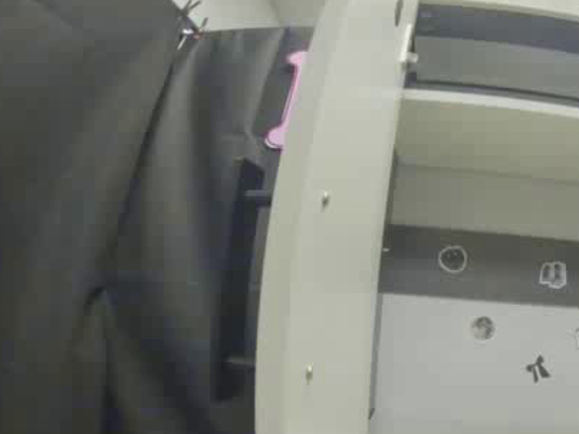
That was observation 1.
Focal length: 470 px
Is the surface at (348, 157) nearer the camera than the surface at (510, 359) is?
Yep
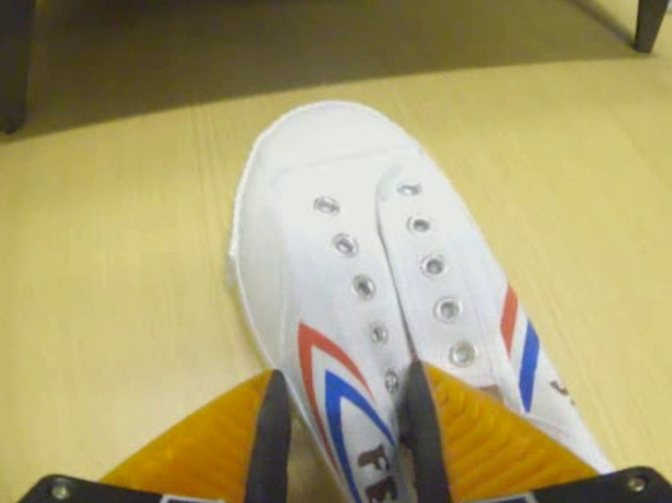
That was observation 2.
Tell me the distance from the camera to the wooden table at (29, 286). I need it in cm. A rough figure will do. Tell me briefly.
About 16 cm from the camera.
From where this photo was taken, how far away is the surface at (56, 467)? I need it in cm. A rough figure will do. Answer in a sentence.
I'd estimate 13 cm.
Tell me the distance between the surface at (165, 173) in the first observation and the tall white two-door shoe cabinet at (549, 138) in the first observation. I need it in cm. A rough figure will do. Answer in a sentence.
I get 78 cm.
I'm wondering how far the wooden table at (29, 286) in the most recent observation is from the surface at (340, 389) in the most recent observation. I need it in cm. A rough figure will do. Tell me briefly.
approx 13 cm
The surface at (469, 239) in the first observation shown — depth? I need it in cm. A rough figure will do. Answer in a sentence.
It's roughly 70 cm from the lens.
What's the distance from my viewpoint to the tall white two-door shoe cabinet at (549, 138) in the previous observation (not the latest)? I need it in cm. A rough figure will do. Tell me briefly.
Roughly 56 cm.
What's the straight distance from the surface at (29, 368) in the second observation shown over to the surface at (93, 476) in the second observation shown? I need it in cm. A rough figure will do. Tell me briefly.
Just about 5 cm.
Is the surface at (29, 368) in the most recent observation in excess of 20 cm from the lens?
Nope
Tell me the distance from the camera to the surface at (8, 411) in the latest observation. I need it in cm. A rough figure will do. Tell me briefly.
13 cm or so.
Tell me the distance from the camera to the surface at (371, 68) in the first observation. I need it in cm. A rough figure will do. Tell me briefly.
Maybe 34 cm.
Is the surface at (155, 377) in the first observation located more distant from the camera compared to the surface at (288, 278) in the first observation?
Yep
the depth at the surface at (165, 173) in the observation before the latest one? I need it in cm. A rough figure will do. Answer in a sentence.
It's 101 cm away.
